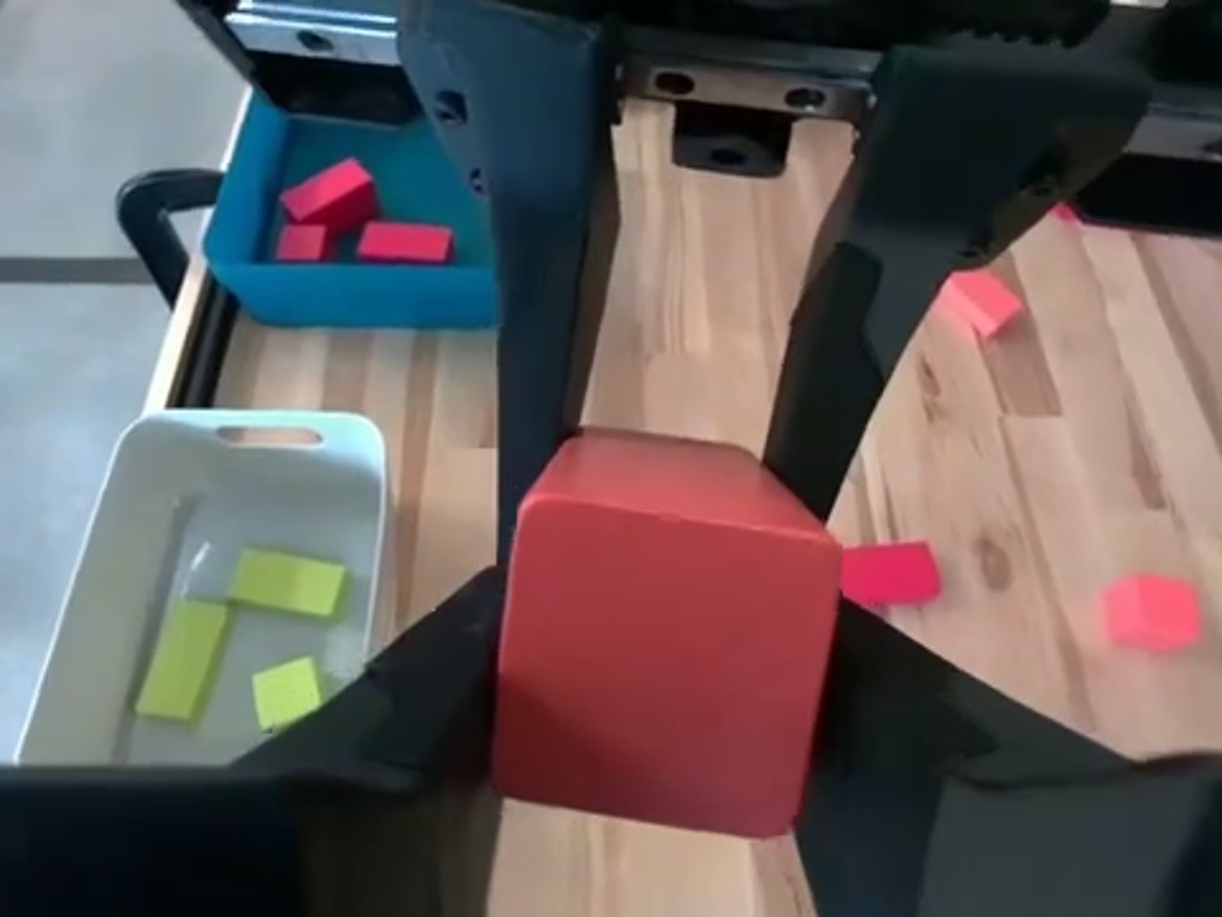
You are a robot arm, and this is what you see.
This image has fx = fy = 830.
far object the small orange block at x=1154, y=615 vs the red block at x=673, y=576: small orange block
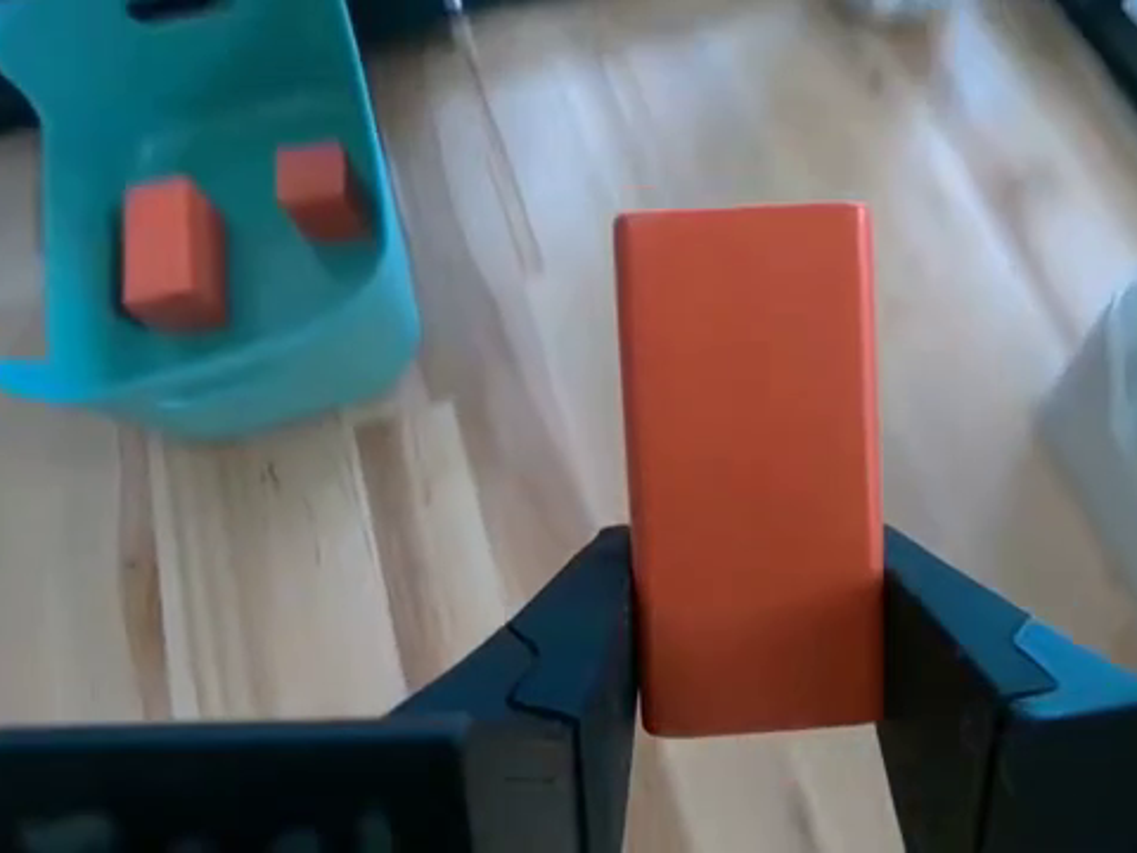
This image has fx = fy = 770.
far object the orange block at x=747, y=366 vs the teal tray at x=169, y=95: teal tray
